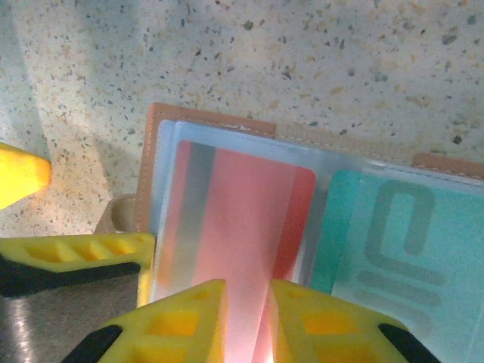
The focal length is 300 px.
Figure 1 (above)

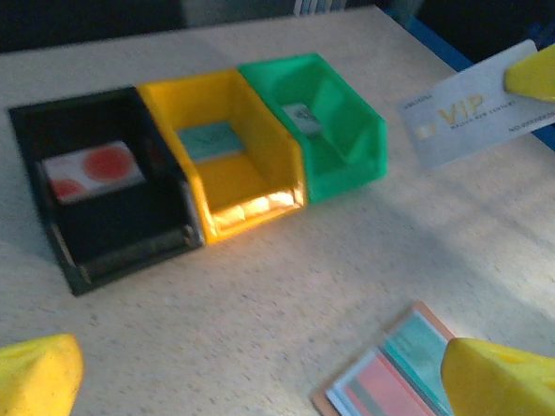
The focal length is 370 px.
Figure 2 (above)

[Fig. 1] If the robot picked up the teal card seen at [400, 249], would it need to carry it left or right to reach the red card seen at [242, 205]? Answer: left
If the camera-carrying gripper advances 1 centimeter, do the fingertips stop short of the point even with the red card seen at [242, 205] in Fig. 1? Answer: Yep.
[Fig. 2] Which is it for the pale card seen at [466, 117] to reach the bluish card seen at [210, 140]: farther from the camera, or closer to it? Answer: farther
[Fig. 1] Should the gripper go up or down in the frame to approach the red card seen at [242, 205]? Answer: up
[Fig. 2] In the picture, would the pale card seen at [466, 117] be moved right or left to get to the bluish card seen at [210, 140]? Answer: left
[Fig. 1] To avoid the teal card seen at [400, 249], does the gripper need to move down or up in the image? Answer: down
